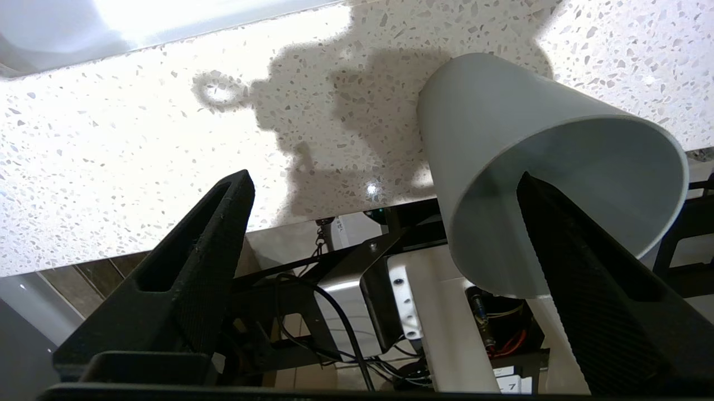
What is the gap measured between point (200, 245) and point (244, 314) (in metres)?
0.357

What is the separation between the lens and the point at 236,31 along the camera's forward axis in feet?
0.619

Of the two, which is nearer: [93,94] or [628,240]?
[628,240]

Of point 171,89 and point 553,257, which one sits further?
point 171,89

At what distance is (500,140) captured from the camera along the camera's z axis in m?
0.111

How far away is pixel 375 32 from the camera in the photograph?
192mm

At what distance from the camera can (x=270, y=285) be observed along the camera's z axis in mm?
405

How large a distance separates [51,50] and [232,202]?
0.185m

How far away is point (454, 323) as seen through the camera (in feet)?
1.049

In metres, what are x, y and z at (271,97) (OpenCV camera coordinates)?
(-0.050, -0.064, 0.210)

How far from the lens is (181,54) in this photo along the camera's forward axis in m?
0.194

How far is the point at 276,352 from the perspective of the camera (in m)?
0.462

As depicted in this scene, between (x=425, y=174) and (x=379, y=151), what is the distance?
0.120 feet

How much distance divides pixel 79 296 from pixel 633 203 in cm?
78.4

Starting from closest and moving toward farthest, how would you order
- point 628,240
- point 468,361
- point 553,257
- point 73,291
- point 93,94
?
1. point 553,257
2. point 628,240
3. point 93,94
4. point 468,361
5. point 73,291

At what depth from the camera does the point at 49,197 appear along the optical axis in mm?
239

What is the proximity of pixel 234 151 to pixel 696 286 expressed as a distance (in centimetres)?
54.2

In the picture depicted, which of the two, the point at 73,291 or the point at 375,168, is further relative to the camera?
the point at 73,291

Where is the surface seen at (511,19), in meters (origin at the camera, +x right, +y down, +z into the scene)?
(0.082, -0.101, 0.192)

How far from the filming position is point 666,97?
0.221 m

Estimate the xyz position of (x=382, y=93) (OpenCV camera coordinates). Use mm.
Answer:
(15, -67, 211)

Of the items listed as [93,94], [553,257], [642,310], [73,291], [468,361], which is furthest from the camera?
[73,291]
